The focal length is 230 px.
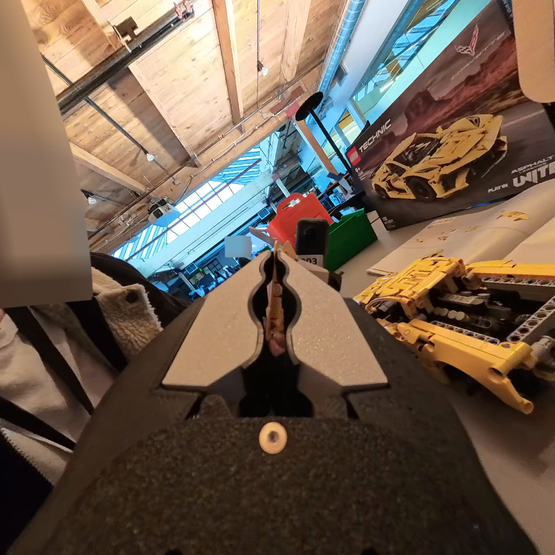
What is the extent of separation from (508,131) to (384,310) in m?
0.356

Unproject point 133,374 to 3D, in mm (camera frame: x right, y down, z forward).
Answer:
(-41, 28, 67)

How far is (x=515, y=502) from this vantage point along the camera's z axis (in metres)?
0.122

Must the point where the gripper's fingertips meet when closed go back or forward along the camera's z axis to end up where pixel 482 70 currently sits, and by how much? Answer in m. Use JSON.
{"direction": "forward", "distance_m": 0.190}

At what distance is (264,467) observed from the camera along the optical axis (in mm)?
45

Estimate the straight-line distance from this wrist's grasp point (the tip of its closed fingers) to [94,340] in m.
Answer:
0.295

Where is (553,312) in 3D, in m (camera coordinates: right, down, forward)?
(0.174, 0.022, 0.147)

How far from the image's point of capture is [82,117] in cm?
288.4

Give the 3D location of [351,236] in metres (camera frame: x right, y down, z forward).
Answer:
(0.220, -0.121, 0.691)

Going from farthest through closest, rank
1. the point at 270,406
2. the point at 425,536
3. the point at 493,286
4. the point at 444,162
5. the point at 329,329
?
the point at 444,162
the point at 270,406
the point at 493,286
the point at 329,329
the point at 425,536

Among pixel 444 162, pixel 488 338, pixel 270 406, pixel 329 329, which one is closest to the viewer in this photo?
pixel 329 329

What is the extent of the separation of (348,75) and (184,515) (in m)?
6.519

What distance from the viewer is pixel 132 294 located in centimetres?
32.9

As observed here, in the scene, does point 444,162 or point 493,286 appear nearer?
point 493,286

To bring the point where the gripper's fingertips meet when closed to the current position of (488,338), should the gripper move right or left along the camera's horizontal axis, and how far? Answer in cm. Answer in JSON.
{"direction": "right", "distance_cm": 14.7}

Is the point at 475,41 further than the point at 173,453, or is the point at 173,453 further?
the point at 475,41

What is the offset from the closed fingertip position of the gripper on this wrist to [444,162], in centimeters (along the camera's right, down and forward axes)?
(32.7, -20.9, 30.4)

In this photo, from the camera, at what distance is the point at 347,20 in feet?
10.866

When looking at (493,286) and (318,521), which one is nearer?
(318,521)

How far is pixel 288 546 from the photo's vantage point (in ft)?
0.121

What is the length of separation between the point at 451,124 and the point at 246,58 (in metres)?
4.612

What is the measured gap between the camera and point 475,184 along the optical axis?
433mm

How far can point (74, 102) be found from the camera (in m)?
2.222

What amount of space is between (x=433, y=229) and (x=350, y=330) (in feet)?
1.685

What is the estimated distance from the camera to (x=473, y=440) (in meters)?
0.155

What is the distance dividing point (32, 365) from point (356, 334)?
0.336 meters

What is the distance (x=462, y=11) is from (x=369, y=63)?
1531 millimetres
